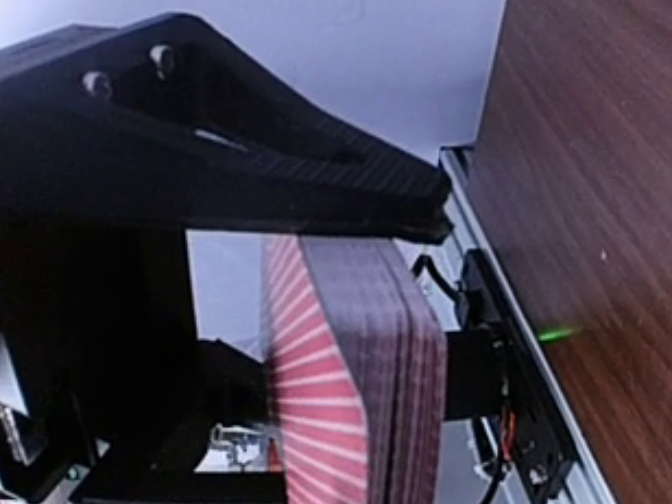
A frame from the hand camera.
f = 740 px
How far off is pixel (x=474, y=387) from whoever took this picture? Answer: 485 millimetres
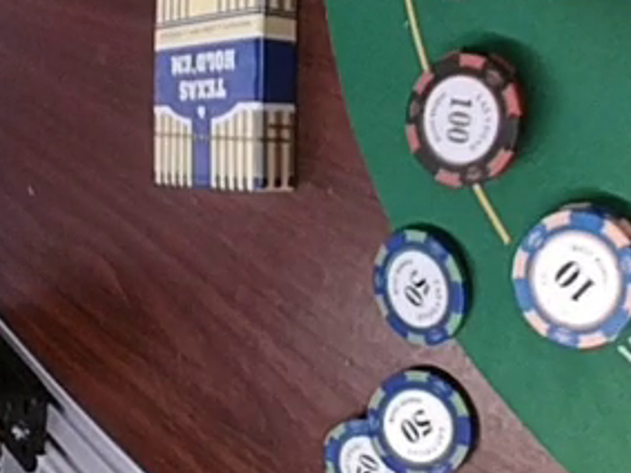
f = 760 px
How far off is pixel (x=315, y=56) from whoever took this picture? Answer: 278 millimetres
